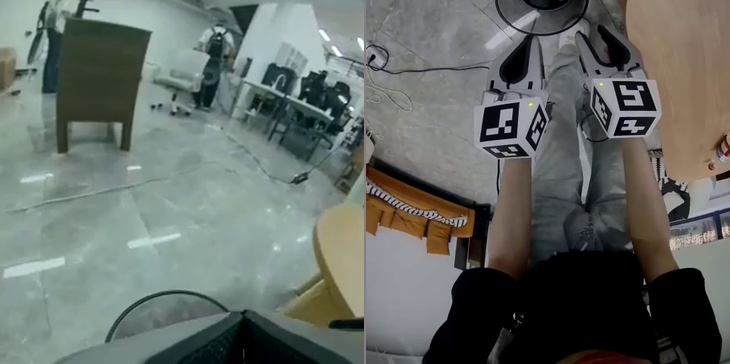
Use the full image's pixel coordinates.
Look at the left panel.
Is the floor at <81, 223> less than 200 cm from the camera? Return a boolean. true
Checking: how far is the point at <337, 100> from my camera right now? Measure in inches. 94.8 in or so.
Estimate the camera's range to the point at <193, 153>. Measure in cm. Roughly 155.8 cm from the viewpoint.
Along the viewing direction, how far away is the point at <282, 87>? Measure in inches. The depth is 120.2 in.
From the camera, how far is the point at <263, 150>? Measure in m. Depth: 2.215 m.
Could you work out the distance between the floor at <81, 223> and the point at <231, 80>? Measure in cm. 368.7 cm
